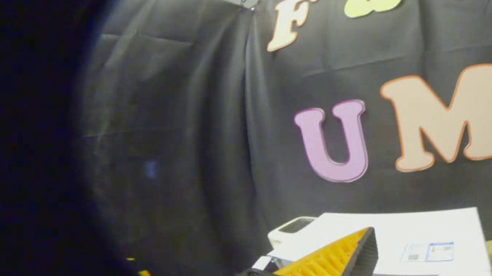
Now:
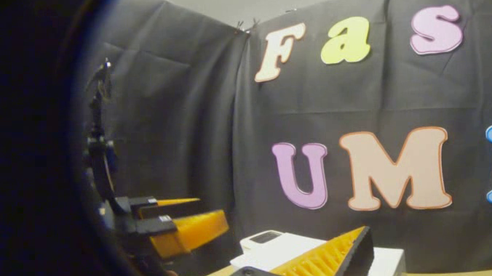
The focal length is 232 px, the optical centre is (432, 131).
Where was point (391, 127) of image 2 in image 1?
[439, 70]
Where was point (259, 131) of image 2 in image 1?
[277, 104]
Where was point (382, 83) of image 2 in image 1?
[421, 26]
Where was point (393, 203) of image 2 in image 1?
[449, 157]
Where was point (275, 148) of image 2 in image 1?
[298, 117]
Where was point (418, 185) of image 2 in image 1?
[476, 131]
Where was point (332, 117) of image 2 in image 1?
[368, 68]
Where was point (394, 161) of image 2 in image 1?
[447, 106]
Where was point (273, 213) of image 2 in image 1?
[301, 196]
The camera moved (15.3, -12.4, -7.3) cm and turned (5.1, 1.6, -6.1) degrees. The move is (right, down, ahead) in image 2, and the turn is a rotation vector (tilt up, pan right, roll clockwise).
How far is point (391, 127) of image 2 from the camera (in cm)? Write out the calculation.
Match in image 1: (439, 70)
Lens distortion: too large to triangulate
Estimated depth ≈ 74.5 cm
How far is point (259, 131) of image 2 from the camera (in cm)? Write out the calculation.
Match in image 1: (277, 104)
Lens distortion: too large to triangulate
Estimated depth ≈ 79.4 cm
